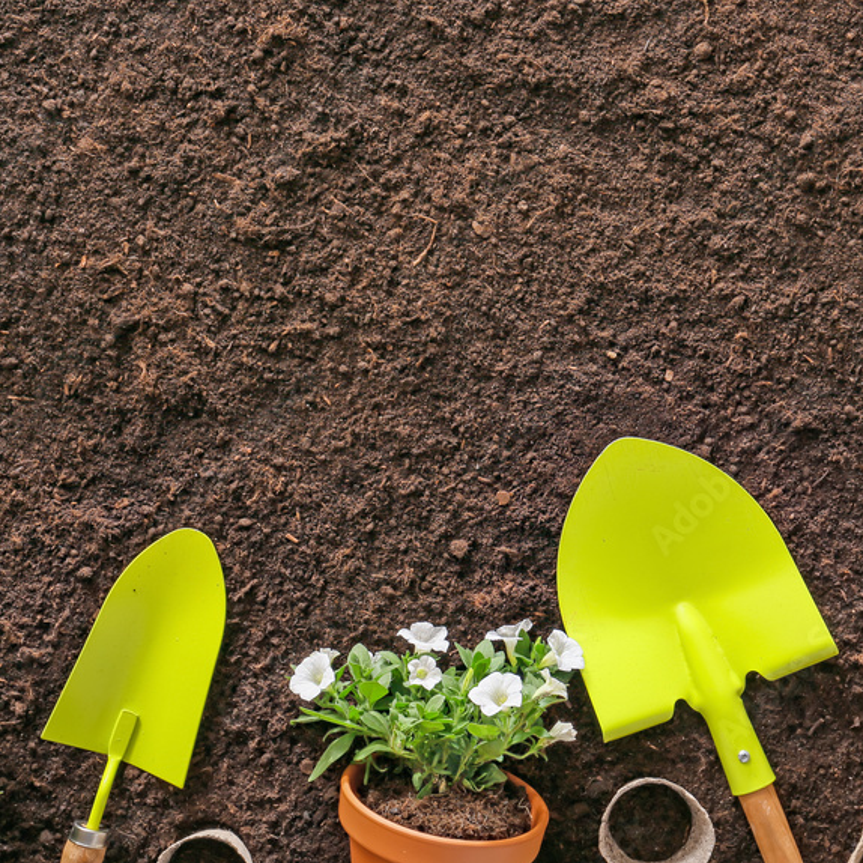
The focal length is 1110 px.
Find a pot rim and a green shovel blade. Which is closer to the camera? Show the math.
Pot rim: at (447, 841), depth ≈ 40.2 cm
Green shovel blade: at (680, 599), depth ≈ 45.7 cm
Compare the depths: 40.2 < 45.7
Closer: pot rim
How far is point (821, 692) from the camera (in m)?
0.460
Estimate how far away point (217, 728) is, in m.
0.461
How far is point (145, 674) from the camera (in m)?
0.452
